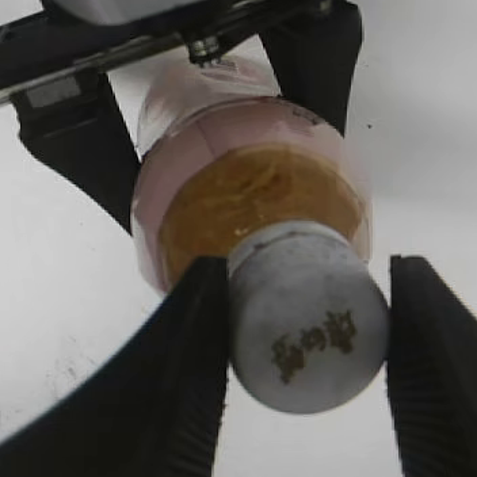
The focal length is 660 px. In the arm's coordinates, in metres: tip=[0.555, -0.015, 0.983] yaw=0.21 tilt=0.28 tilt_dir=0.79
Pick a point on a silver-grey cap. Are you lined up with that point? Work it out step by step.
Silver-grey cap: at (308, 335)
Spot straight below the gripper: (311, 308)
Gap right in the picture: about -0.005 m
Gap up in the picture: about 0.004 m
Picture right, in the arm's axes = (cos(yaw), sin(yaw)) = (cos(0.21), sin(0.21)) = (0.978, 0.208)
Picture up, in the arm's axes = (-sin(yaw), cos(yaw)) = (-0.208, 0.978)
Move = gap right * picture right + gap up * picture up = -0.005 * (0.978, 0.208) + 0.004 * (-0.208, 0.978) = (-0.006, 0.003) m
Goal = tip + move = (0.555, -0.015) + (-0.006, 0.003) = (0.549, -0.012) m
Length of the move = sqrt((-0.006)^2 + 0.003^2) = 0.007 m
Lined up (within 0.02 m)? 0.007 < 0.02, so yes
